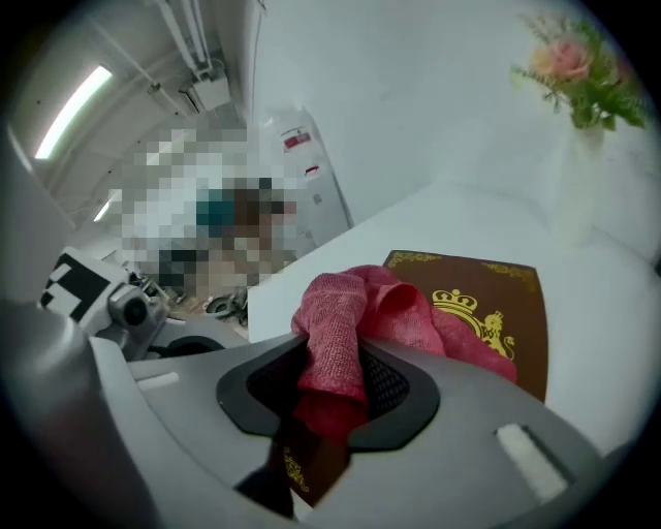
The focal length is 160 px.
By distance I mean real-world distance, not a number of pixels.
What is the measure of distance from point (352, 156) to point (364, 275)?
76.3 centimetres

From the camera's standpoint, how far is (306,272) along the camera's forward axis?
277 millimetres

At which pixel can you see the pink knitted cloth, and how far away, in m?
(384, 308), 0.111 m

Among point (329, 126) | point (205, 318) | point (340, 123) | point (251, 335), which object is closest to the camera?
point (205, 318)

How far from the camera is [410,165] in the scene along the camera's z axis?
1.503 feet

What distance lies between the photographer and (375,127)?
0.477 meters

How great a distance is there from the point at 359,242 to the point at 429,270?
0.172m

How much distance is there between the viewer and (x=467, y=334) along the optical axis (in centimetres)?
9.1

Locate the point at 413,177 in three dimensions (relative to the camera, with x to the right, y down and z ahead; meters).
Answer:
(0.284, -0.279, 0.474)

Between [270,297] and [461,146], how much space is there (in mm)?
566

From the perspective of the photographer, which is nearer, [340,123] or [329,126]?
[340,123]

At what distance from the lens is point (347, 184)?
34.97 inches

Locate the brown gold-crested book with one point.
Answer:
(494, 299)

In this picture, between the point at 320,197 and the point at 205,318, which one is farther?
the point at 320,197

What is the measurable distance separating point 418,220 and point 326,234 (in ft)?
2.854

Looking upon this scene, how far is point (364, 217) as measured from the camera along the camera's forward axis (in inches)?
36.32

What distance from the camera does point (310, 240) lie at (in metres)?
1.176

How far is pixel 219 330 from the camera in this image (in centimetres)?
9.7

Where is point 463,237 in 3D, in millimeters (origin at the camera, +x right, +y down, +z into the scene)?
(214, -32, 210)
